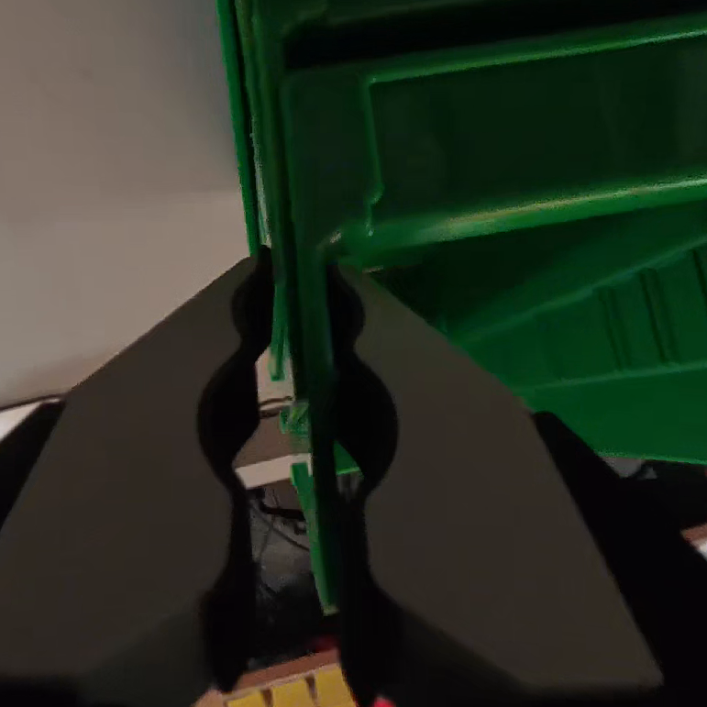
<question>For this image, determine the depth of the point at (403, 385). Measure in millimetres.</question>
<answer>100</answer>
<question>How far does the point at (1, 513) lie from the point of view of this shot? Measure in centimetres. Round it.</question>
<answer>8</answer>
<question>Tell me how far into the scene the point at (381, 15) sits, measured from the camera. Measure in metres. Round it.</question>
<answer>0.12</answer>
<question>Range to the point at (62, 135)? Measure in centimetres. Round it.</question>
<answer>36</answer>
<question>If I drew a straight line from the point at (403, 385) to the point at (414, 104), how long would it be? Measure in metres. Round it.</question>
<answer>0.05</answer>
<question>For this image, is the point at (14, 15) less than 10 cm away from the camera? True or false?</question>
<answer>False</answer>
